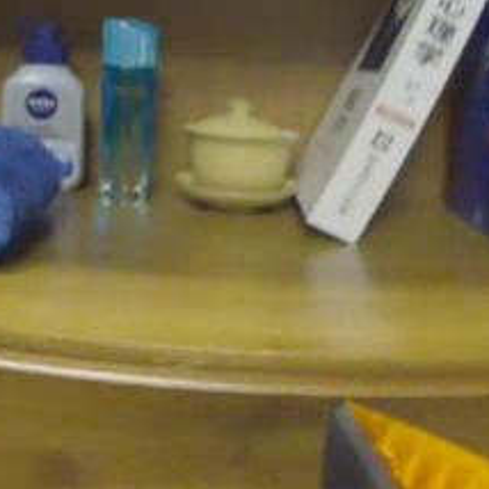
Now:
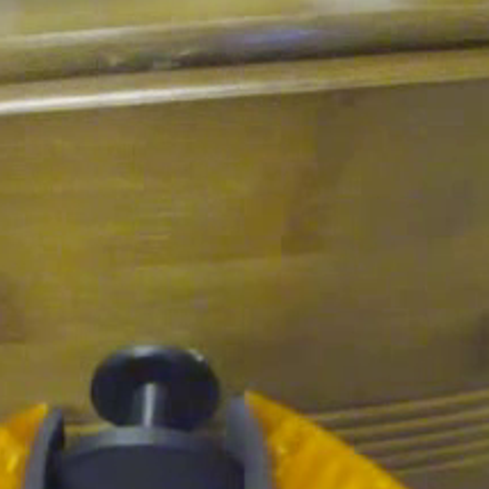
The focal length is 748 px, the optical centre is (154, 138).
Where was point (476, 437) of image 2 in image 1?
out of view
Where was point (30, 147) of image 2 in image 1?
[100, 406]
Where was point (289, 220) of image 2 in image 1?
[235, 462]
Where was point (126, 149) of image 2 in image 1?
[153, 415]
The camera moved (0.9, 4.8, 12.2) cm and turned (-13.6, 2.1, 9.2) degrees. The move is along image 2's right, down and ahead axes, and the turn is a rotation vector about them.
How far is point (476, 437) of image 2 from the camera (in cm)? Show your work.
Same point in image 1: out of view, so can't triangulate
Depth by eye: about 16.9 cm
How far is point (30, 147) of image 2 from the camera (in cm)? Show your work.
Same point in image 1: (100, 406)
Lens distortion: too large to triangulate
Depth by eye: about 14.8 cm
